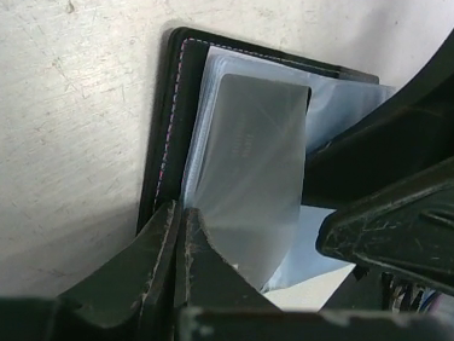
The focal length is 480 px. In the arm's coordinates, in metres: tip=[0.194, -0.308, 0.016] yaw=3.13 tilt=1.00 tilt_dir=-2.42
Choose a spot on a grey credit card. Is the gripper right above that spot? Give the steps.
Grey credit card: at (250, 180)
Where the gripper would land: (163, 210)
Gap right in the picture ≈ 0.033 m
Gap up in the picture ≈ 0.004 m
Picture right, in the arm's axes = (cos(yaw), sin(yaw)) = (cos(3.13), sin(3.13)) = (-1.000, 0.012)
Picture up, in the arm's axes = (-sin(yaw), cos(yaw)) = (-0.012, -1.000)
Move = gap right × picture right + gap up × picture up = 0.033 × (-1.000, 0.012) + 0.004 × (-0.012, -1.000) = (-0.033, -0.004) m
New position = tip + move = (0.194, -0.308) + (-0.033, -0.004) = (0.161, -0.312) m
Distance to move = √((-0.033)² + (-0.004)²) = 0.033 m
Lined up (within 0.02 m)? 0.033 ≥ 0.02, so no
